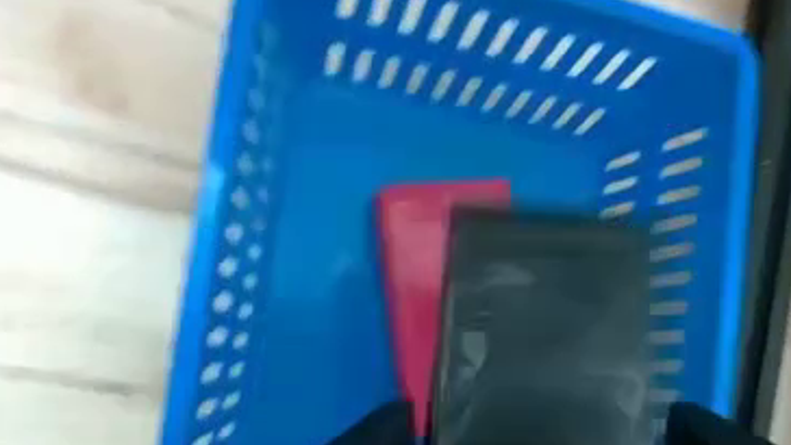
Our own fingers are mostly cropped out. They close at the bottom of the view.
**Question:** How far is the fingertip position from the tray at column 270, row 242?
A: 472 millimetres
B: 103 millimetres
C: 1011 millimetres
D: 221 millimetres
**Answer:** B

